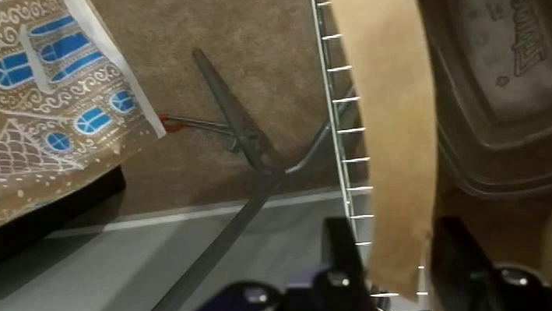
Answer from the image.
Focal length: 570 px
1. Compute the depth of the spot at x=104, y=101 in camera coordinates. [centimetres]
It's about 52 cm away.
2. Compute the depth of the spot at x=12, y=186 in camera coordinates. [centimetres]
It's about 39 cm away.
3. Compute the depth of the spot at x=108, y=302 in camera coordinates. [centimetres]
It's about 121 cm away.
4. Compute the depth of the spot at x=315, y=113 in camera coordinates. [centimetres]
It's about 160 cm away.
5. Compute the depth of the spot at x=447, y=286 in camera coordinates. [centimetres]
It's about 16 cm away.
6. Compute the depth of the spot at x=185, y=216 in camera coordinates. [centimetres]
It's about 174 cm away.
